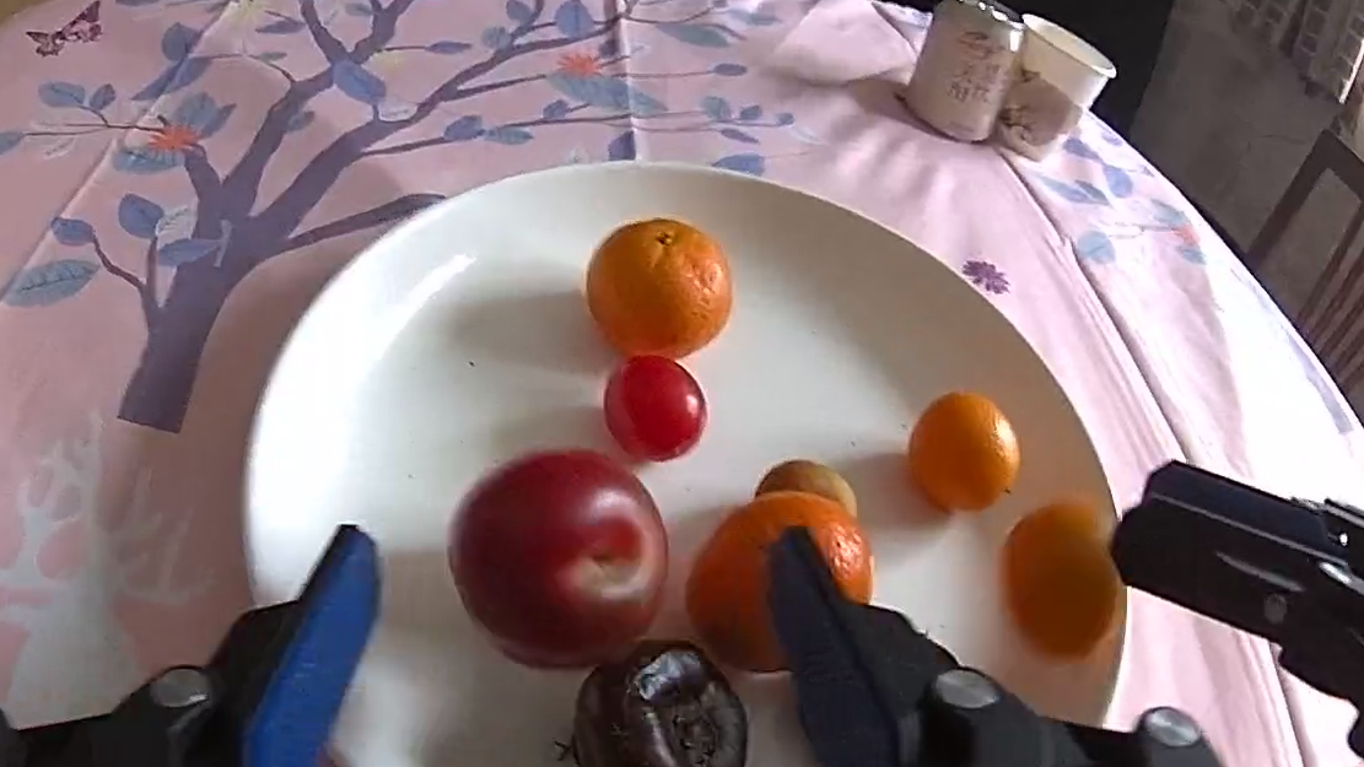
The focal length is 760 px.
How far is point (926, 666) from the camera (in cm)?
8.0
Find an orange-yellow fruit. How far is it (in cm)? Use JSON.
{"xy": [960, 444], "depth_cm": 20.3}
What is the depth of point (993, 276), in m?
0.33
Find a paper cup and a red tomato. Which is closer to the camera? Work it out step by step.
Paper cup: at (1062, 74), depth ≈ 39.2 cm
Red tomato: at (653, 405), depth ≈ 20.9 cm
Depths: 20.9 < 39.2
Closer: red tomato
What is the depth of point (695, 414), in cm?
21.3
